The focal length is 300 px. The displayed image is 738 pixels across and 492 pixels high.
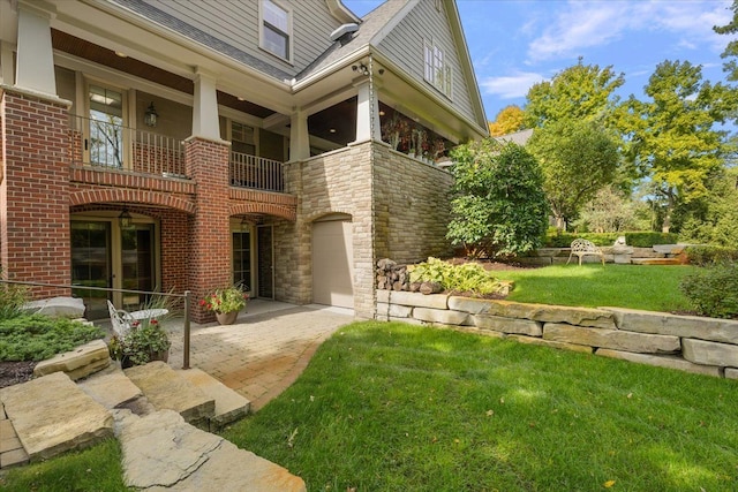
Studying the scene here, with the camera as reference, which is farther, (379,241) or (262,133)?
(262,133)

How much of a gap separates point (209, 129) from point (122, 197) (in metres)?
2.13

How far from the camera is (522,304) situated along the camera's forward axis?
4371 millimetres

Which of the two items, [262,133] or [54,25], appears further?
[262,133]

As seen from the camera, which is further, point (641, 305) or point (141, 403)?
point (641, 305)

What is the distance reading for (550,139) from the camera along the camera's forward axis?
14164 millimetres

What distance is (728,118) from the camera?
18.8 m

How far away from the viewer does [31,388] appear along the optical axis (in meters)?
2.50

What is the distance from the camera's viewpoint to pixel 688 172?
18.7 metres

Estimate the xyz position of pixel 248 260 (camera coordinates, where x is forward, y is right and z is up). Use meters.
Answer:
(9.53, -3.77, -0.47)

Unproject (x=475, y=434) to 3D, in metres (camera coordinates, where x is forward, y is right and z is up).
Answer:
(2.50, 0.88, -1.55)

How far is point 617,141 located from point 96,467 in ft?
67.2

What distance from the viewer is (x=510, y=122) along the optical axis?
2894 centimetres

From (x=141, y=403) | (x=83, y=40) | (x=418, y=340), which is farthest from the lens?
(x=83, y=40)

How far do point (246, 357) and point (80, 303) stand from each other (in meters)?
2.61

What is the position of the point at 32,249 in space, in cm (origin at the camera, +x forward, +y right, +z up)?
(459, -507, -5)

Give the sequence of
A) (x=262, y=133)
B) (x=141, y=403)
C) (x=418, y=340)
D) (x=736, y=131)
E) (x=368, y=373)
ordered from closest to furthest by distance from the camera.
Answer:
(x=141, y=403) → (x=368, y=373) → (x=418, y=340) → (x=262, y=133) → (x=736, y=131)

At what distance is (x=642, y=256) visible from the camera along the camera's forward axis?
9375 mm

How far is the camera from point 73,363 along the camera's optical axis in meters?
2.95

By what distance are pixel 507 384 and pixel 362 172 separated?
497cm

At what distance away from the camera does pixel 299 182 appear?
8211mm

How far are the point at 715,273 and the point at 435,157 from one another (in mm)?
7114

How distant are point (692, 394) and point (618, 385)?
1.85ft
